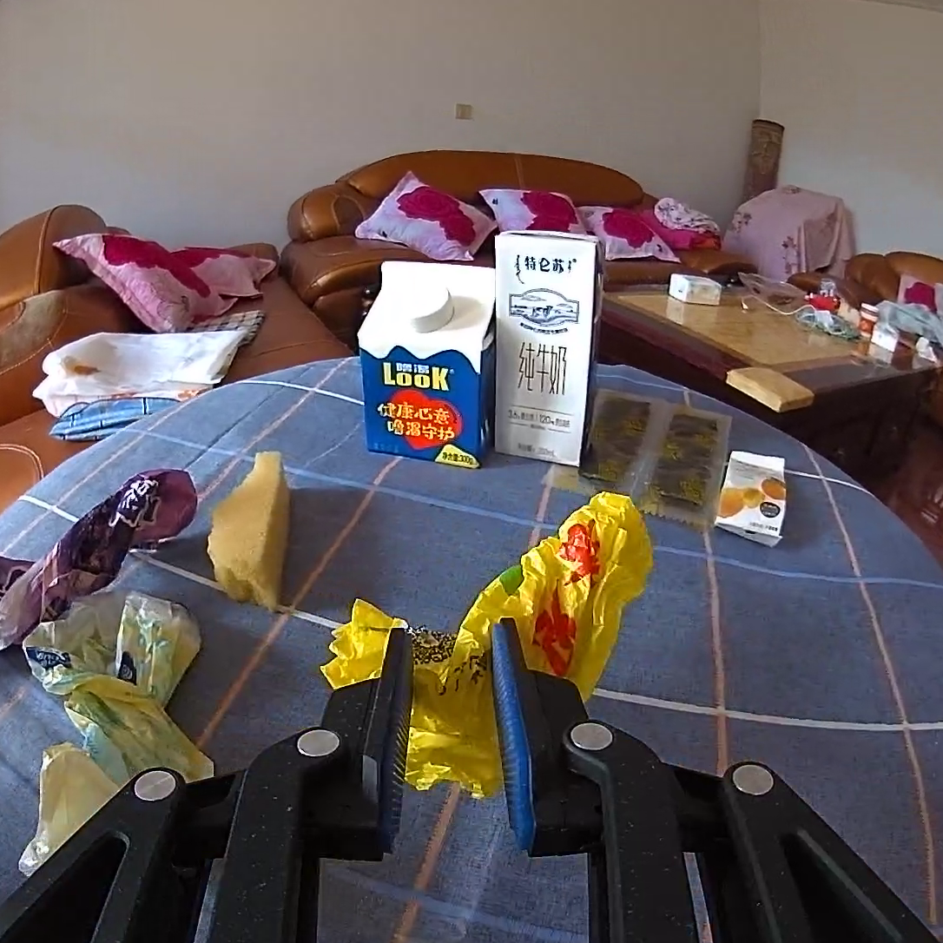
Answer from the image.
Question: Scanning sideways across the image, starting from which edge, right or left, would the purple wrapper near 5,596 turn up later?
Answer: right

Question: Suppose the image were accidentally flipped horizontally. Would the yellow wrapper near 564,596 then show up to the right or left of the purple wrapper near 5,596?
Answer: left

